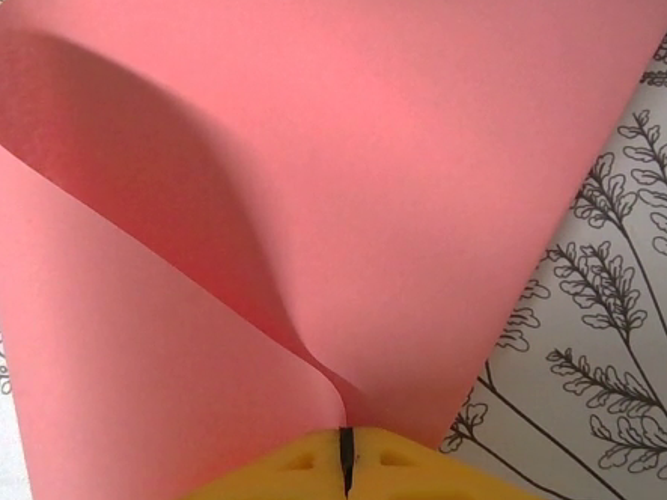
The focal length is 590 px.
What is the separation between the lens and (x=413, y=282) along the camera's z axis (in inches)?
3.64

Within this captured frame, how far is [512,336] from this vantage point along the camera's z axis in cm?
9.3

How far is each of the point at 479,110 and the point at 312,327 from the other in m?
0.04

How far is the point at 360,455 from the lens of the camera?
0.08 metres

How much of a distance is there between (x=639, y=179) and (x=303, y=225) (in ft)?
0.17

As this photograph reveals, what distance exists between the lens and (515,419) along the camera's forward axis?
0.09 metres

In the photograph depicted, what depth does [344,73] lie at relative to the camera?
93 mm

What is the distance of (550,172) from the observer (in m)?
0.09

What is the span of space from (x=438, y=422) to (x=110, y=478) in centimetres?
5.3

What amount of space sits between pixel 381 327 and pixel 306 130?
34 mm

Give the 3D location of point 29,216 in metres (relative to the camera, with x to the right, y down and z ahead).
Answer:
(-0.050, -0.006, 0.097)

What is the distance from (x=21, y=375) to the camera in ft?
0.32

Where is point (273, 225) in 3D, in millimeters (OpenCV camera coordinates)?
(-10, -4, 96)

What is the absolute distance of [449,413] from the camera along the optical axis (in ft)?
0.31

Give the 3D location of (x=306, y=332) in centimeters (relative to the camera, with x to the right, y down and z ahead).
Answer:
(-0.4, 1.3, 9.6)

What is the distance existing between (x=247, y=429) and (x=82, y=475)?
28 mm

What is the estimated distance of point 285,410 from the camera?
95mm

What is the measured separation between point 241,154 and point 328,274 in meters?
0.02
